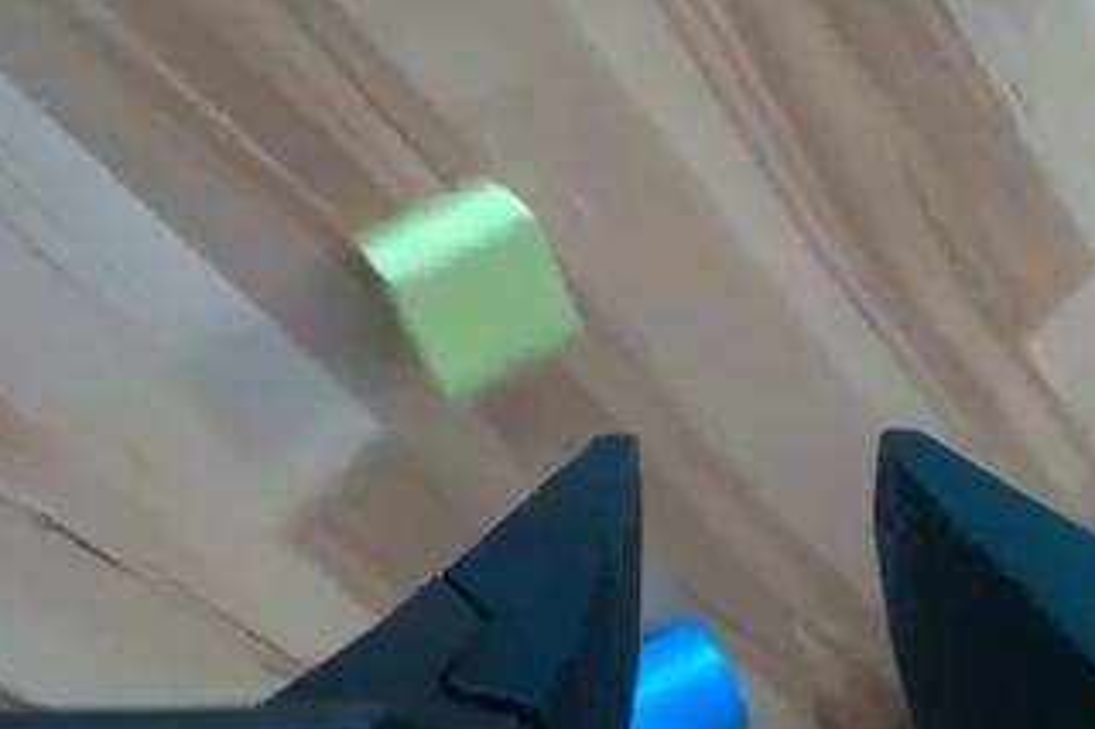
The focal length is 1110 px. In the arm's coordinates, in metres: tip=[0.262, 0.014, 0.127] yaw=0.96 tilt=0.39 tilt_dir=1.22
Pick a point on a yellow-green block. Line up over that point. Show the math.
Yellow-green block: pixel (456, 254)
Where the gripper would land: (503, 245)
Gap right in the picture ≈ -0.009 m
Gap up in the picture ≈ -0.001 m
Picture right, in the arm's axes = (cos(yaw), sin(yaw)) = (cos(0.96), sin(0.96)) = (0.574, 0.819)
Picture up, in the arm's axes = (-sin(yaw), cos(yaw)) = (-0.819, 0.574)
Move = gap right * picture right + gap up * picture up = -0.009 * (0.574, 0.819) + (-0.001) * (-0.819, 0.574) = (-0.004, -0.008) m
Goal = tip + move = (0.262, 0.014) + (-0.004, -0.008) = (0.258, 0.006) m
Length of the move = sqrt((-0.004)^2 + (-0.008)^2) = 0.009 m
Lined up already (within 0.02 m)? 0.009 < 0.02, so yes
